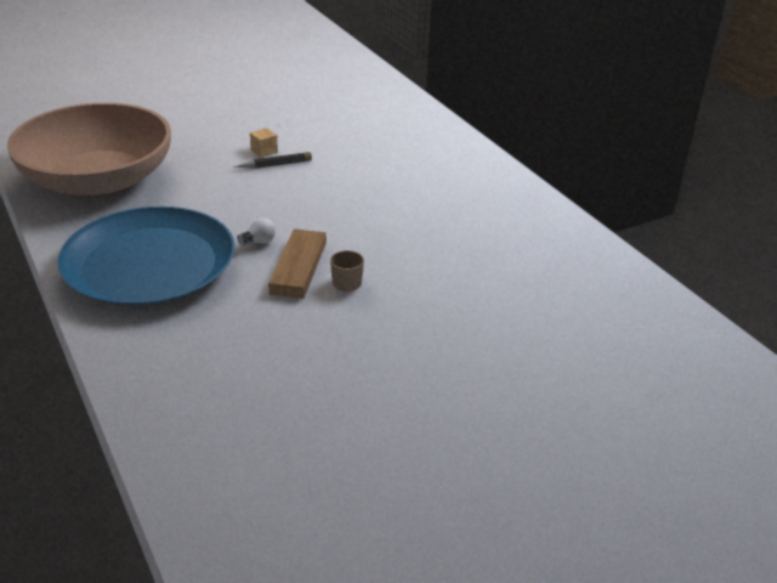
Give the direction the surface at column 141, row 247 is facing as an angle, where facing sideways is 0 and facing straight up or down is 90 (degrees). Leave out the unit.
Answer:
90
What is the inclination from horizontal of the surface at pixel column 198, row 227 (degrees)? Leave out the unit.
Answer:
32
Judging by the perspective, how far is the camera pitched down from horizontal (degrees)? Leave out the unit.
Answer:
36
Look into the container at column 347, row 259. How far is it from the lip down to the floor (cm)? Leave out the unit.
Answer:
2.4
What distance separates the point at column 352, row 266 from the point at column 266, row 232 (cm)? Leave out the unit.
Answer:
9.6
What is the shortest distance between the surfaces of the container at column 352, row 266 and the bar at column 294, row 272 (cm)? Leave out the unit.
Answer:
1.8
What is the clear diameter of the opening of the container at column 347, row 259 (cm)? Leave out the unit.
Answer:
2.8
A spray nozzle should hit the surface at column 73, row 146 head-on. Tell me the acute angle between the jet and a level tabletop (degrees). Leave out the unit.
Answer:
55
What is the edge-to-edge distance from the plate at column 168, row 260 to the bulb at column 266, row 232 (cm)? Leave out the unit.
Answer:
0.5
